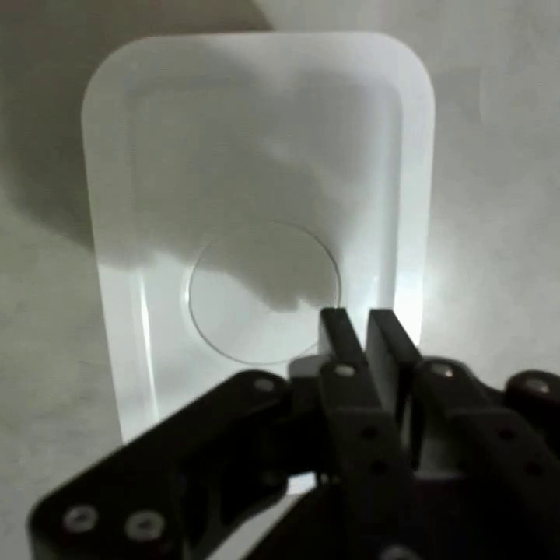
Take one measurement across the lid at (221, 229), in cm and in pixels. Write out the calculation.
Physical size ≈ 10.8 cm
Edge pixels: (94, 244), (429, 207)
Size in pixels = sqrt((429 - 94)^2 + (244 - 207)^2) = 337 px
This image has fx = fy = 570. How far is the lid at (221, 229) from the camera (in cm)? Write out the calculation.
Distance = focal length * physical size / size in pixels = 570 * 10.8 / 337 = 18.3 cm
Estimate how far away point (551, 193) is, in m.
0.357
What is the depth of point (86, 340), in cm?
36.6
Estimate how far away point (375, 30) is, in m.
0.317
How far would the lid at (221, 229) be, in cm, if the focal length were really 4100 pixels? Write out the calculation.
Distance = focal length * physical size / size in pixels = 4100 * 10.8 / 337 = 131.4 cm
